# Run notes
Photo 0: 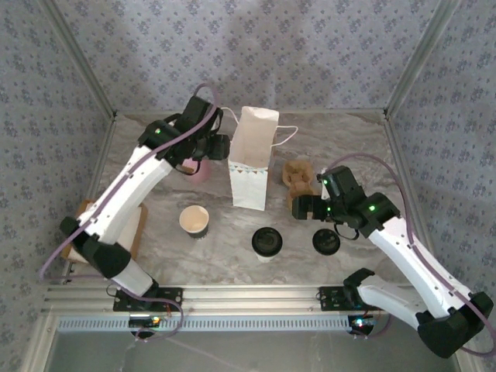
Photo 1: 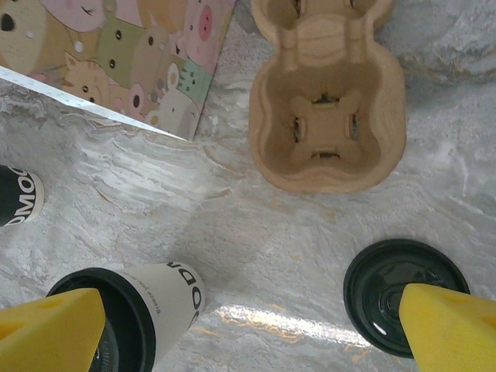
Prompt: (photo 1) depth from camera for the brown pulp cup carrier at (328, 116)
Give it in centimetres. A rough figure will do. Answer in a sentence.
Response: The camera is separated from the brown pulp cup carrier at (328, 116) by 25 cm.

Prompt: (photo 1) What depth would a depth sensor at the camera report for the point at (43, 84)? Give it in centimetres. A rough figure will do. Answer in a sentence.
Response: Seen from the camera, the point at (43, 84) lies at a depth of 15 cm.

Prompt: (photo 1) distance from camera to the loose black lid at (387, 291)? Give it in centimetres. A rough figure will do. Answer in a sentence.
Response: The loose black lid at (387, 291) is at a depth of 23 cm.

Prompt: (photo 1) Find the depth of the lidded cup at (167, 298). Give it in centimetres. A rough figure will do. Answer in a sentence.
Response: Relative to the camera, the lidded cup at (167, 298) sits at a depth of 22 cm.

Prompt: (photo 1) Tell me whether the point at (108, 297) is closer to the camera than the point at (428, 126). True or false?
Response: true

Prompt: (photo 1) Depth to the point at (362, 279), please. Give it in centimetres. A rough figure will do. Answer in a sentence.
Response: The point at (362, 279) lies at roughly 23 cm from the camera.

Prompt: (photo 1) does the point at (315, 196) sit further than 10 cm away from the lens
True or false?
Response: true

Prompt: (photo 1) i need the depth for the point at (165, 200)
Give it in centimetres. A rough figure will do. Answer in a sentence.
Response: From the lens, the point at (165, 200) is about 31 cm away.

